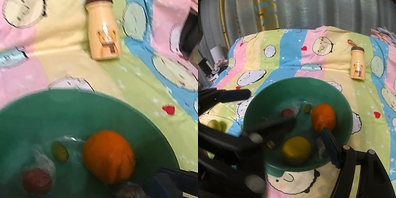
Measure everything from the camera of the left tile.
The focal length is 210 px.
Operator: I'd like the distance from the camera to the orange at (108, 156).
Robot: about 0.218 m
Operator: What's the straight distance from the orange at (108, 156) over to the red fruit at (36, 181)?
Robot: about 0.082 m
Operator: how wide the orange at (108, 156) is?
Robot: about 0.067 m
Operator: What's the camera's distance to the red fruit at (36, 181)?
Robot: about 0.216 m
